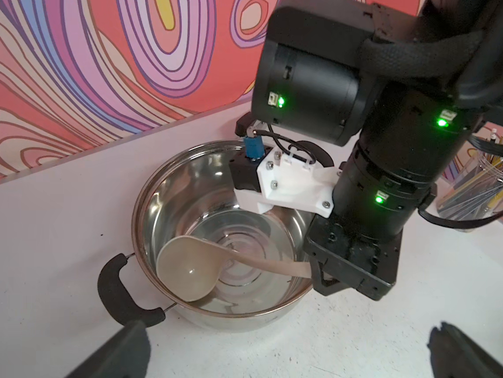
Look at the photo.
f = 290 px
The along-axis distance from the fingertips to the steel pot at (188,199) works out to 12.7 in.
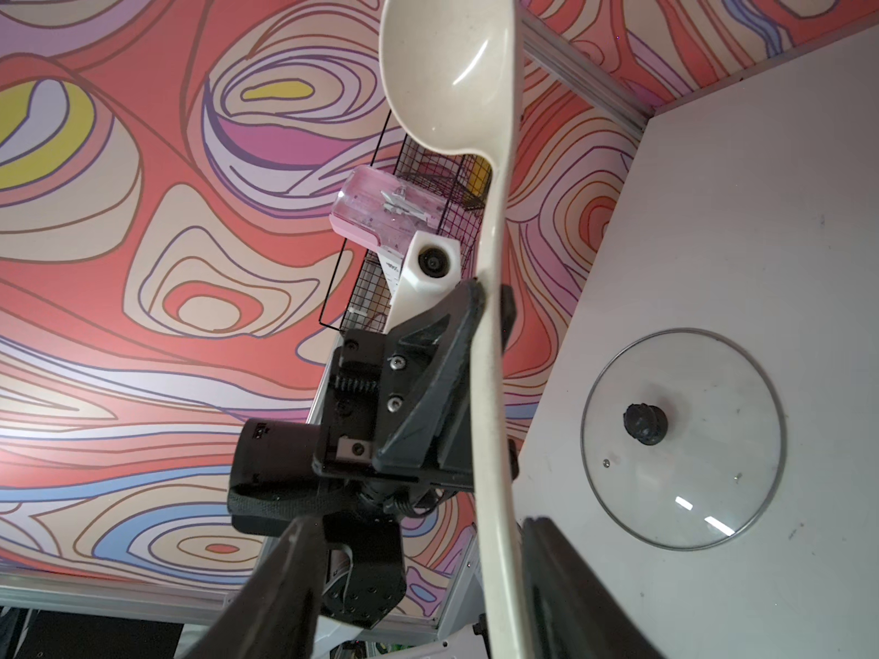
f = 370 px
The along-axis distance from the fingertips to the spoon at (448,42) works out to 6.3 in.
